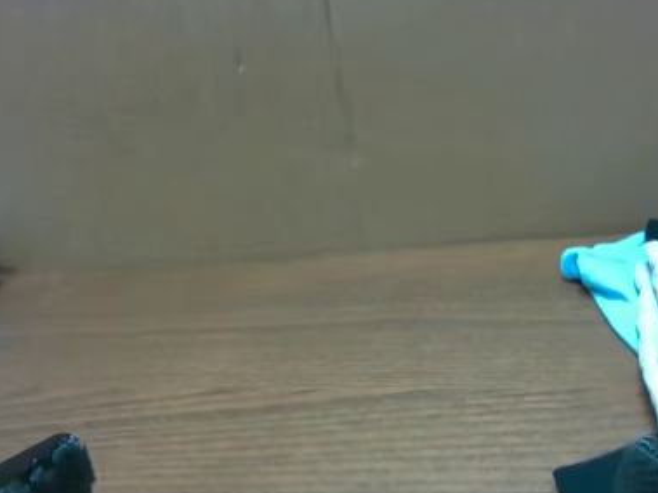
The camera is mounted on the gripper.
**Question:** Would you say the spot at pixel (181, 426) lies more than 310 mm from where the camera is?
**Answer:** Yes

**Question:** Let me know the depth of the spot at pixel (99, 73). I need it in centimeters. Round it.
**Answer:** 62 cm

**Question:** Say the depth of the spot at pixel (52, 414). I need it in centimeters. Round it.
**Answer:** 46 cm

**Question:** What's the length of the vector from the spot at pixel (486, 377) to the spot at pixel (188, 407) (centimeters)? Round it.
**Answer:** 23 cm

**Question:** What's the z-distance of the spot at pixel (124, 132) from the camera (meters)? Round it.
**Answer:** 0.65 m

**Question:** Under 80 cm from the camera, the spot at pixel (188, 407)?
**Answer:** Yes

